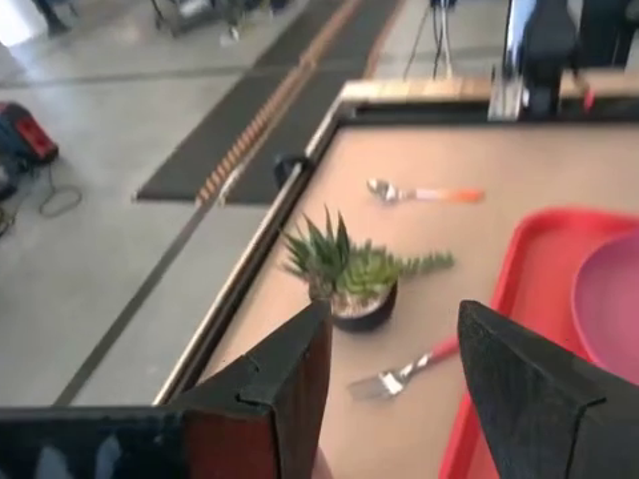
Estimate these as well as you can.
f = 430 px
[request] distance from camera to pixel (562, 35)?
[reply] 0.59 m or so.
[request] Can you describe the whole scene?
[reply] A tan table with a dark, raised edge holds a potted succulent, a spoon with an orange handle, a fork with a reddish-pink handle, and a red tray with a pink round dish in it. Two dark gripper fingers come in from the bottom of the view. Beyond the table is a grey floor with dark mats and some blurry equipment.
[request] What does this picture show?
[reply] A gripper's two dark fingers reach over a tan tabletop holding a small potted succulent, some cutlery and a red tray.
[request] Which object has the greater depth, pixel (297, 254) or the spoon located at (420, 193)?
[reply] The spoon located at (420, 193) sits farther back.
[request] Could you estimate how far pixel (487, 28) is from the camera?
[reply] The camera is 2.99 m from pixel (487, 28).
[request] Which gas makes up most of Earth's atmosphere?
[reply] Nitrogen
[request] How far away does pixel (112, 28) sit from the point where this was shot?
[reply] About 5.17 m.
